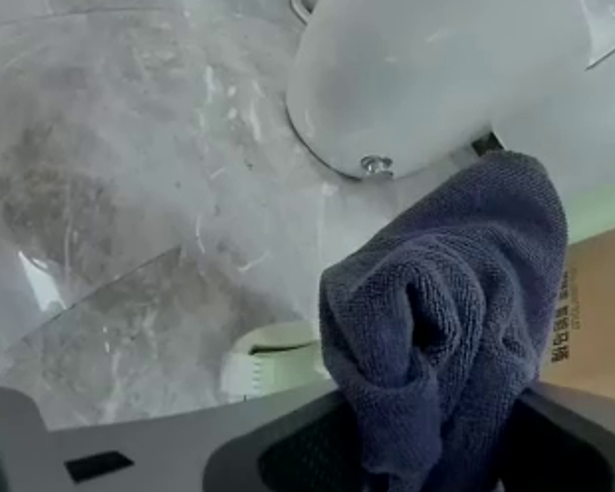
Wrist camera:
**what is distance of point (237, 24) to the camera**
53.6 cm, roughly.

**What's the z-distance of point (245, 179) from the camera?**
Roughly 42.4 cm.

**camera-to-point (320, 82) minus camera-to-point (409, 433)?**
Point (320, 82) is 33.0 cm farther back.

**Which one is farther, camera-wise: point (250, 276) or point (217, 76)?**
Point (217, 76) lies farther out.

